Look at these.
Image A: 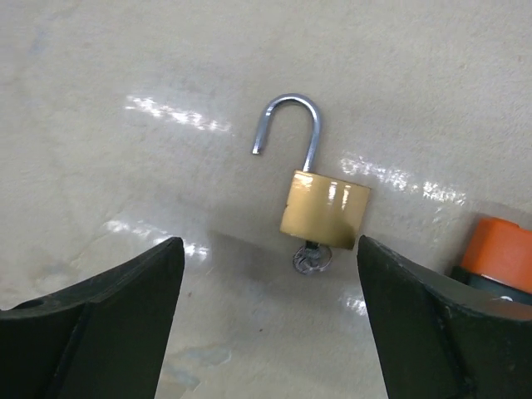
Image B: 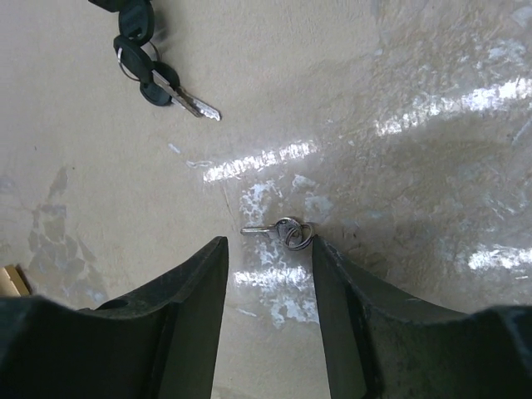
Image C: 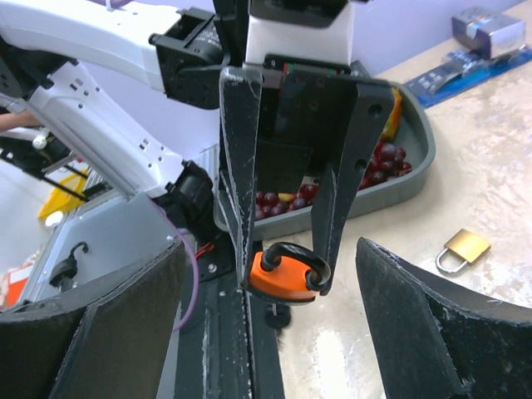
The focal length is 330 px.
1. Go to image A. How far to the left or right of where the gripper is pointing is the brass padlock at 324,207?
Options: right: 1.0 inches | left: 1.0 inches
right: 1.0 inches
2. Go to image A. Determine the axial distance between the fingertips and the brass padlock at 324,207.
0.5 inches
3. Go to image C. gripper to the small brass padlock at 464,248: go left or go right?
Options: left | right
right
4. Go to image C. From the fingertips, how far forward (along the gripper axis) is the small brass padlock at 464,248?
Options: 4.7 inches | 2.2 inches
4.7 inches
